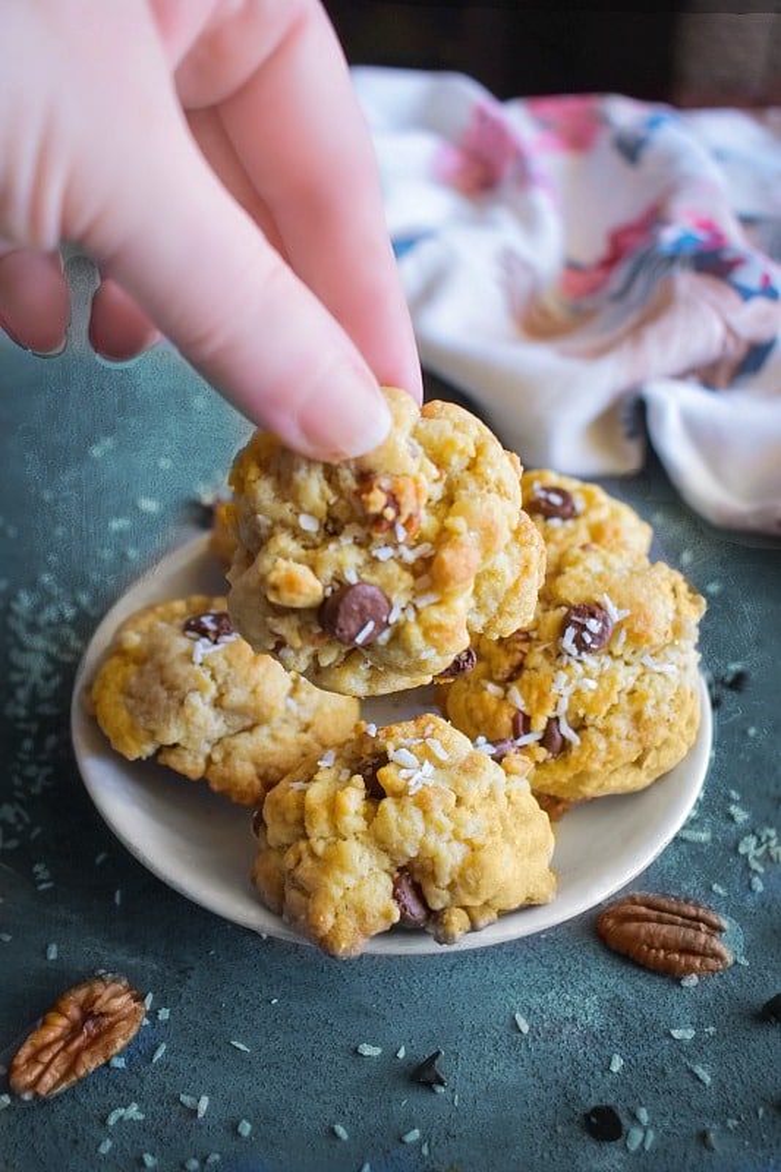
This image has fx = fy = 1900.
Seen from the camera, the white ceramic plate seen at (226, 840) lies at a depth of 44.0 centimetres.
Between point (737, 366) and the chocolate chip seen at (355, 614), the greater distance from the camera belongs to point (737, 366).
From the camera's viewpoint, the farther of the cookie seen at (381, 553) and the pecan half seen at (665, 933) is the pecan half.
